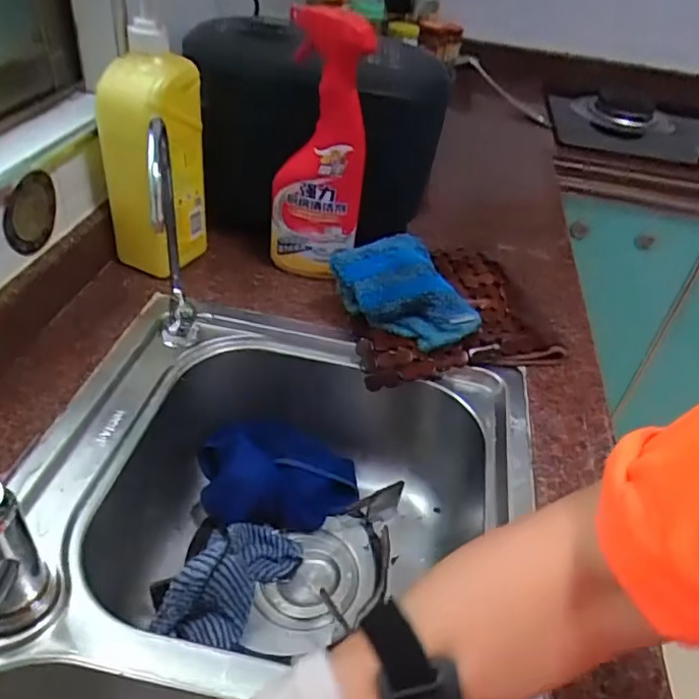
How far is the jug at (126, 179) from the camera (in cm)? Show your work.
Endpoints: (145, 54), (158, 278)
Actual size: about 23.1 cm
Size in pixels = sqrt((158 - 145)^2 + (278 - 54)^2) = 224 px
Focal length: about 600 px
Depth = focal length * actual size / size in pixels = 600 * 23.1 / 224 = 61.9 cm
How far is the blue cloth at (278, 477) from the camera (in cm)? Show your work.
Endpoints: (200, 467), (357, 483)
Actual size: about 16.9 cm
Size in pixels = sqrt((357 - 200)^2 + (483 - 467)^2) = 158 px
Depth = focal length * actual size / size in pixels = 600 * 16.9 / 158 = 64.2 cm
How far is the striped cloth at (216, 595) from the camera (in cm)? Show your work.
Endpoints: (269, 526), (187, 641)
Actual size: about 13.2 cm
Size in pixels = sqrt((269 - 187)^2 + (641 - 526)^2) = 141 px
Depth = focal length * actual size / size in pixels = 600 * 13.2 / 141 = 56.2 cm
